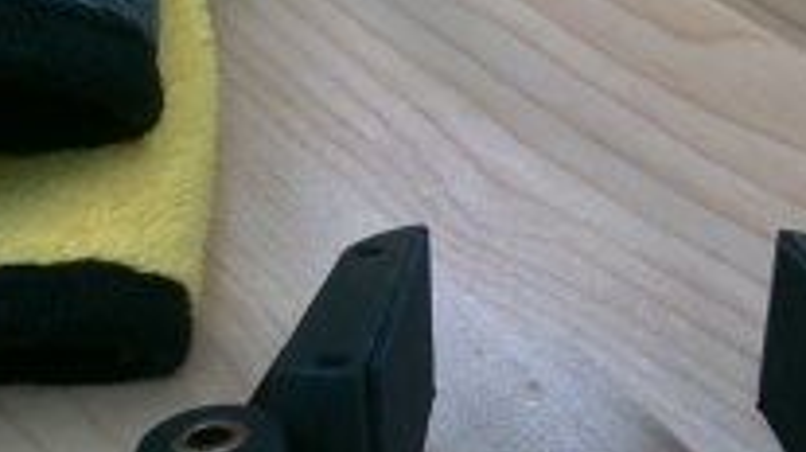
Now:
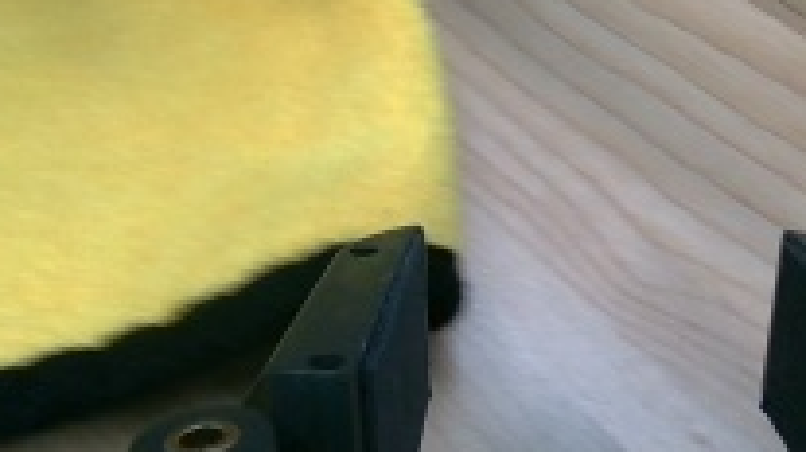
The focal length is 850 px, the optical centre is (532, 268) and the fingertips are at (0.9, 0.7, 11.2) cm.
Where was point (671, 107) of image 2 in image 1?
[526, 44]
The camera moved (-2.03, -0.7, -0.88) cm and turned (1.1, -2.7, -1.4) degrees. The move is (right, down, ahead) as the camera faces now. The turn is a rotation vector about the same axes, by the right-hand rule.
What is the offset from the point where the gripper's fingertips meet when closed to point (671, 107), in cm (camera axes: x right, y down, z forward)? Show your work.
Same point in image 1: (526, 44)
Lens distortion: small
With the camera's turn undone = (526, 44) rotated by (-1.1, 2.7, 1.4) degrees = (571, 62)
Shift in x = 571 - 671 = -100 px
Pixels from centre = 571 - 532 = 39 px
Depth = (focal length * move right - pixels from centre * move ahead) / shift = (850 * (-2.03) - 39 * (-0.88)) / (-100) = (-1725.5 - (-34.32)) / (-100) = -1691.18 / (-100) = 16.9 cm
Right of the camera = (x - centre x) * depth / focal length = (671 - 532) * 16.9 / 850 = 2.8 cm
Down from the camera = (y - centre y) * depth / focal length = (107 - 268) * 16.9 / 850 = -3.2 cm
From the fingertips = (right, down, depth) - fingertips = (2.8, -3.2, 16.9) - (0.9, 0.7, 11.2) = (1.9, -3.9, 5.7) cm
Between the fingers? no
